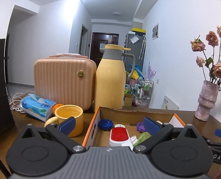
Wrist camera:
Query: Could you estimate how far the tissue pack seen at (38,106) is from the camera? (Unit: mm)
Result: 342
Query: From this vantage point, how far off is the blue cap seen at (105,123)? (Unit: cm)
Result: 38
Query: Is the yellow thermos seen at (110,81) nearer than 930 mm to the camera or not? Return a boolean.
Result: true
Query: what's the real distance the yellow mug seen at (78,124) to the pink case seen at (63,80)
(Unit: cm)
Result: 21
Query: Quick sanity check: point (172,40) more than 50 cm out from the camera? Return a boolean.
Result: true
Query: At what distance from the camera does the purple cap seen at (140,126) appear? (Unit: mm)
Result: 379
